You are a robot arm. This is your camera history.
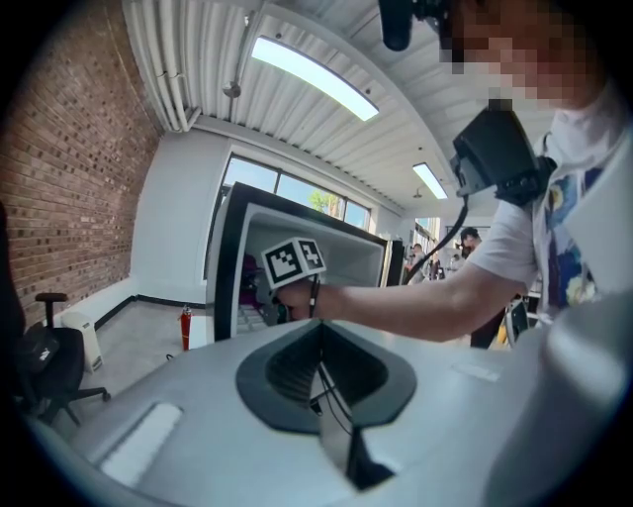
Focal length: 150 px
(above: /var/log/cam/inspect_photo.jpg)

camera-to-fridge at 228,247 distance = 15.6 centimeters
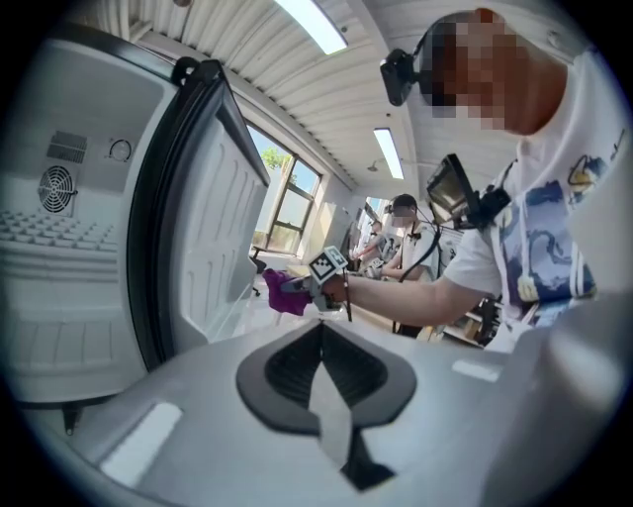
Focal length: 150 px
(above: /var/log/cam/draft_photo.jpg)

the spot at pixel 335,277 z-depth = 36.5 centimeters
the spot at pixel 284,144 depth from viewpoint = 239.8 centimeters
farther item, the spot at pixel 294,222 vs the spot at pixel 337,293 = the spot at pixel 294,222
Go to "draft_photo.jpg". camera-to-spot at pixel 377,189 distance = 344.9 centimeters
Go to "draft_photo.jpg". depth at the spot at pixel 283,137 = 214.4 centimeters
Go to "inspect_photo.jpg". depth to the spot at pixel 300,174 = 254.4 centimeters
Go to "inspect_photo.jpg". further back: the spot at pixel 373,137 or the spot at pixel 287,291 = the spot at pixel 373,137
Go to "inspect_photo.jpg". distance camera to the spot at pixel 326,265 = 52.3 centimeters
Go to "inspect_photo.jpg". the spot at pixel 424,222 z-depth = 370.3 centimeters
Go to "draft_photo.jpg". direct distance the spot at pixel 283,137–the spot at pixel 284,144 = 25.9 centimeters
